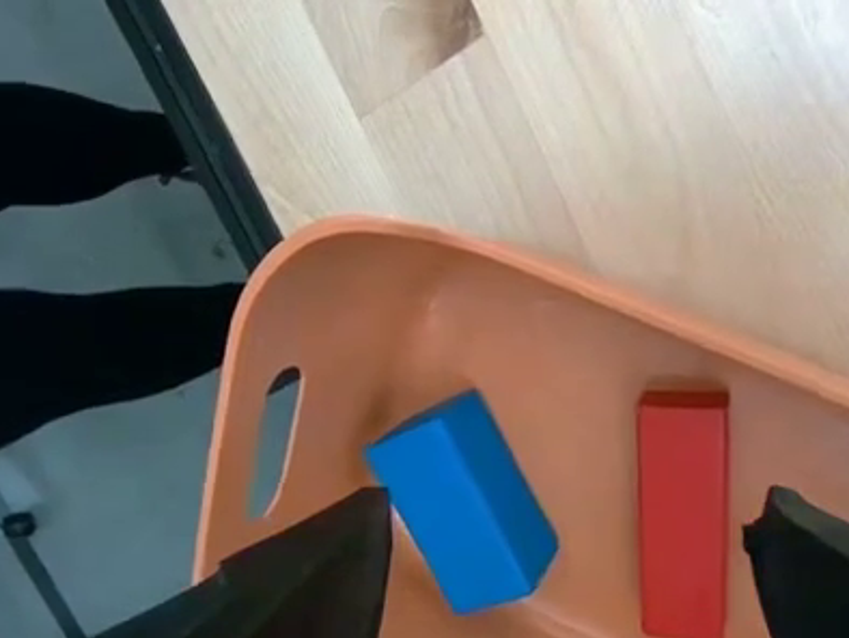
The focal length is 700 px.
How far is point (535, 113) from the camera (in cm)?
19.5
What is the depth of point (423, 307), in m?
0.22
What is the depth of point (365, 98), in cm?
21.0
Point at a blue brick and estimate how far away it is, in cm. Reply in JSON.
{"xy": [462, 501], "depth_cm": 20.4}
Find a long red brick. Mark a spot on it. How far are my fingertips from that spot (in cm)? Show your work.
Where the fingertips would meet: at (580, 511), depth ≈ 10.9 cm
Long red brick: at (684, 514), depth ≈ 20.0 cm
Forward = object depth - fingertip depth = 20.0 - 10.9 = 9.1 cm
Right of the fingertips ≈ 3.9 cm
Down from the fingertips ≈ 1.6 cm
Distance = sqrt(forward^2 + right^2 + down^2) = sqrt(9.1^2 + 3.9^2 + 1.6^2) = 10.0 cm
